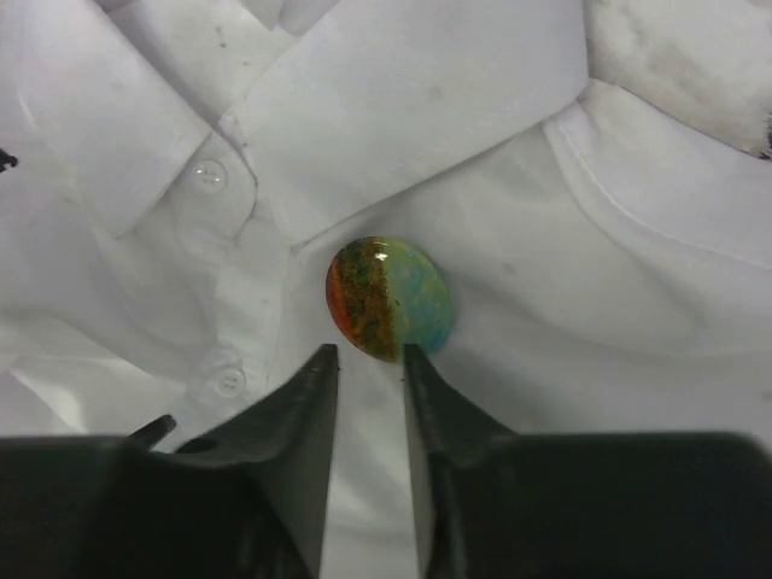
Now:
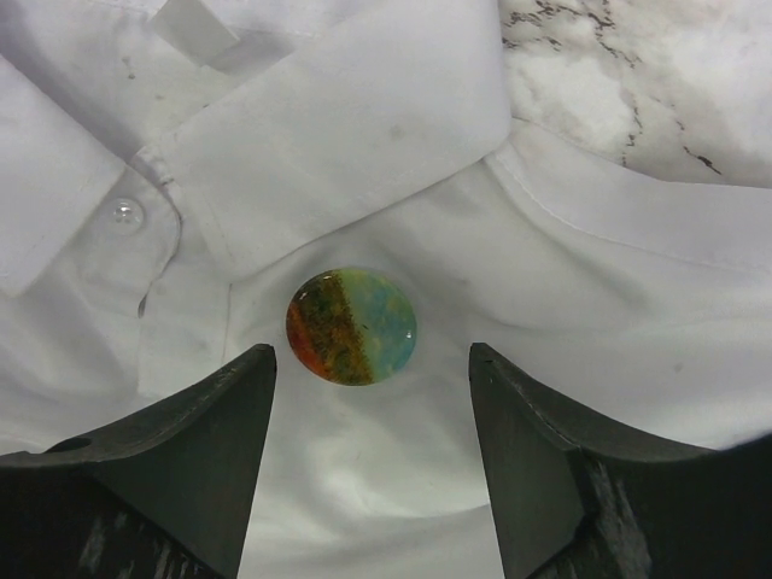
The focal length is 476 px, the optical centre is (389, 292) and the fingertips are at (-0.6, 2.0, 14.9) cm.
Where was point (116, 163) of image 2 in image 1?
[202, 127]
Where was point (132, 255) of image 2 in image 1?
[214, 213]
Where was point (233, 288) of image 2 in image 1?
[290, 251]
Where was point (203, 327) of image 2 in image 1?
[266, 286]
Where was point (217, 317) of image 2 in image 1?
[277, 277]
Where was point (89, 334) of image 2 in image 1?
[184, 282]
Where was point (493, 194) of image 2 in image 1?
[550, 170]
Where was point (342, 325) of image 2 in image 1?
[376, 295]
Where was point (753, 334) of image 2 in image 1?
out of view
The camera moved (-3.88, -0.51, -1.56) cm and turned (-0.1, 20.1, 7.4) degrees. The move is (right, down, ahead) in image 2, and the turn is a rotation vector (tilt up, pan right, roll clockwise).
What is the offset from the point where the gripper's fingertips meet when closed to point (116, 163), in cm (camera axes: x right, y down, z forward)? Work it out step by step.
Match in image 1: (202, 127)
Lens distortion: small
Without the rotation = (202, 127) rotated by (0.1, -20.1, -7.4) degrees = (-61, 129)
Shift in x = -61 - 116 = -177 px
Pixels from centre = -61 - 389 = -450 px
Depth = (focal length · move right - pixels from centre · move ahead) / shift = (476 · (-3.88) - (-450) · (-1.56)) / (-177) = (-1846.88 - 702) / (-177) = -2548.88 / (-177) = 14.4 cm
Right of the camera = (x - centre x) · depth / focal length = (116 - 389) · 14.4 / 476 = -8.3 cm
Down from the camera = (y - centre y) · depth / focal length = (163 - 292) · 14.4 / 476 = -3.9 cm
From the fingertips = (right, down, depth) - fingertips = (-8.3, -3.9, 14.4) - (-0.6, 2.0, 14.9) = (-7.7, -5.9, -0.5) cm
Would the fingertips close on that exact spot? no
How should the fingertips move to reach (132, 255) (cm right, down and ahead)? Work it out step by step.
Match in image 1: (214, 213)
Lens distortion: small
Without the rotation = (214, 213) rotated by (0.1, -20.1, -7.4) degrees = (-26, 235)
Shift in x = -26 - 132 = -158 px
Pixels from centre = -26 - 389 = -415 px
Depth = (focal length · move right - pixels from centre · move ahead) / shift = (476 · (-3.88) - (-415) · (-1.56)) / (-158) = (-1846.88 - 647.4) / (-158) = -2494.28 / (-158) = 15.8 cm
Right of the camera = (x - centre x) · depth / focal length = (132 - 389) · 15.8 / 476 = -8.5 cm
Down from the camera = (y - centre y) · depth / focal length = (255 - 292) · 15.8 / 476 = -1.2 cm
From the fingertips = (right, down, depth) - fingertips = (-8.5, -1.2, 15.8) - (-0.6, 2.0, 14.9) = (-7.9, -3.2, 0.9) cm
Would the fingertips close on that exact spot? no
